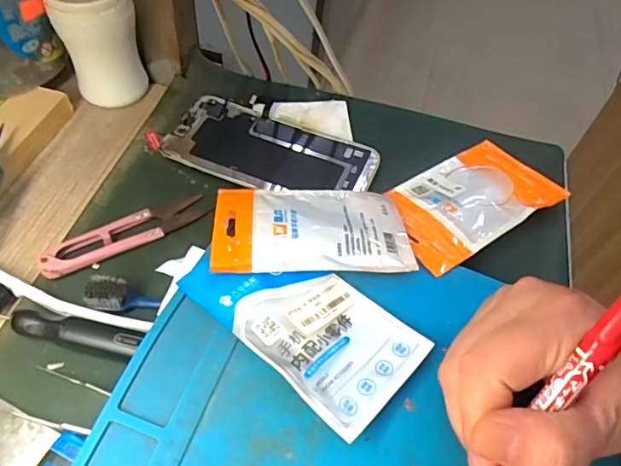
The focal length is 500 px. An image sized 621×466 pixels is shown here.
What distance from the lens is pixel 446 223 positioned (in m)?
0.314

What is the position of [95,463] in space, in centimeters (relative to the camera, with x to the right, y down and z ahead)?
(-9.5, 10.1, 21.8)

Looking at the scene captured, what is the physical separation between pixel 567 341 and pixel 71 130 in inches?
13.33

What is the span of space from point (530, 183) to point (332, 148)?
139mm

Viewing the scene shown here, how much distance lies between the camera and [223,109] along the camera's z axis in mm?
376

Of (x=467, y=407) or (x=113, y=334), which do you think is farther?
(x=113, y=334)

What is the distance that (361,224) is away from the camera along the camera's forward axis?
0.991 ft

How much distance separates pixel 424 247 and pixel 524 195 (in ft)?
0.288

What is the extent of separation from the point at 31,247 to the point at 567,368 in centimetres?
28.9

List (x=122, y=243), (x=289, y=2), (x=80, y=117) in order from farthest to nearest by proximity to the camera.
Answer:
(x=289, y=2) → (x=80, y=117) → (x=122, y=243)

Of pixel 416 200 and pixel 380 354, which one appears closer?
pixel 380 354

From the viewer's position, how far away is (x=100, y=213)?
312 millimetres

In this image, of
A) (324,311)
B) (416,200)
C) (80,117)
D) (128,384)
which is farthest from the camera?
(80,117)

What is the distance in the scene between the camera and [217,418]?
0.230 m

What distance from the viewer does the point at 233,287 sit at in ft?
0.872

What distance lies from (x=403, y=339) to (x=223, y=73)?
25.9 cm

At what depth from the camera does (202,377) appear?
0.239 meters

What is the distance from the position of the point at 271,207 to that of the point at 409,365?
125 mm

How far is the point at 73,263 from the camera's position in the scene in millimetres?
280

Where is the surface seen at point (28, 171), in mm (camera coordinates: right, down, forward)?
(-189, -41, 332)

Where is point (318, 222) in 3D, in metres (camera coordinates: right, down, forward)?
(0.005, -0.006, 0.300)

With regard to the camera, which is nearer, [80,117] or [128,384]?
[128,384]

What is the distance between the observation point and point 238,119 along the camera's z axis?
0.373 m
